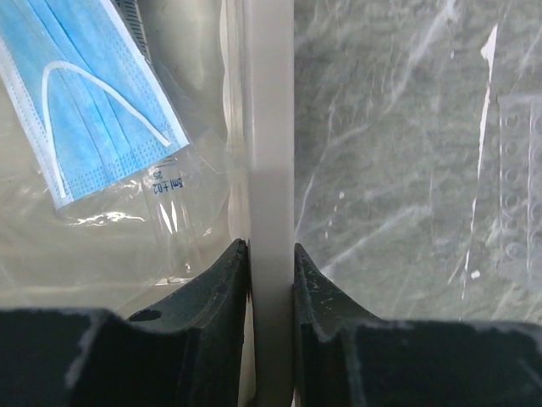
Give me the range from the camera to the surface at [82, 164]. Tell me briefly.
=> Estimated at 21.5cm.
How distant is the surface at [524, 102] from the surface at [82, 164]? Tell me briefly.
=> Best guess: 29.0cm.
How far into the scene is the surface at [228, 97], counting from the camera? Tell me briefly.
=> Its depth is about 22.9cm.
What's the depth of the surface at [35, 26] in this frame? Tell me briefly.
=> About 19.3cm from the camera.
